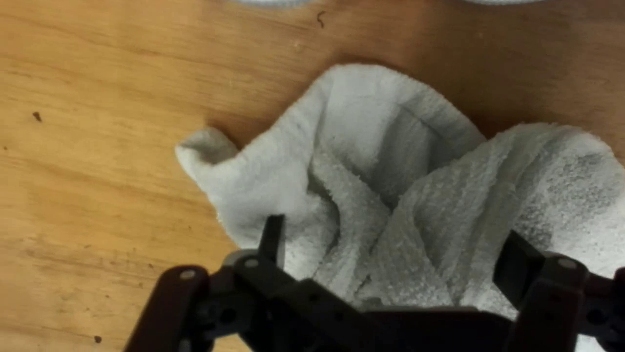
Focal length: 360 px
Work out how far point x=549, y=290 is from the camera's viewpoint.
around 9.5cm
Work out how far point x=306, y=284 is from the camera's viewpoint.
around 9.7cm
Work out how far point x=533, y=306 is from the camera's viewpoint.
around 8.8cm
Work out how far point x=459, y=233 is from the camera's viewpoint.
around 14.1cm
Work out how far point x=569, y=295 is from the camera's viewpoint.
around 9.2cm
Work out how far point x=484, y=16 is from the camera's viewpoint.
around 13.7cm
